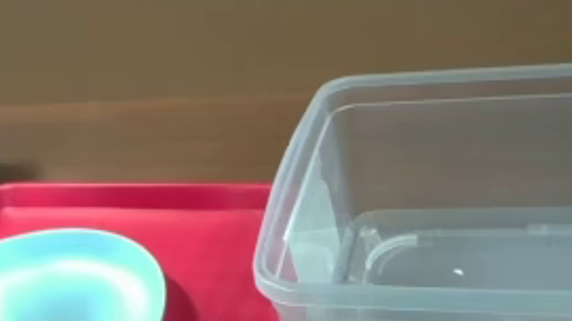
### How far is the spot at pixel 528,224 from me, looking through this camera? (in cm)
It's about 39.5 cm away.

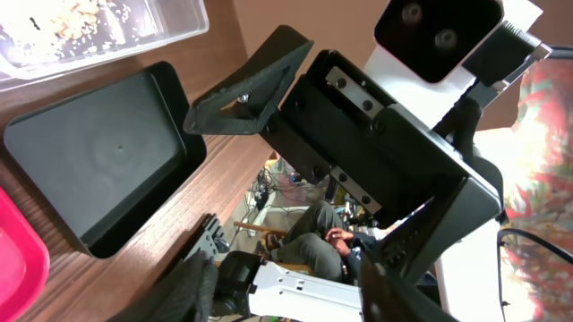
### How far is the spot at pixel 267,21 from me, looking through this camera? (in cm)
It's about 72.8 cm away.

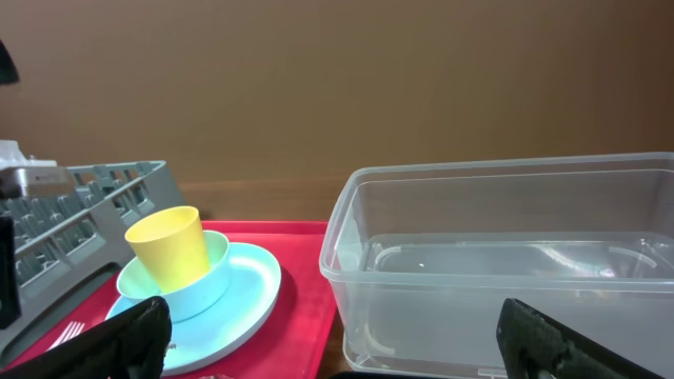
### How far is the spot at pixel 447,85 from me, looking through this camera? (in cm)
It's about 52.9 cm away.

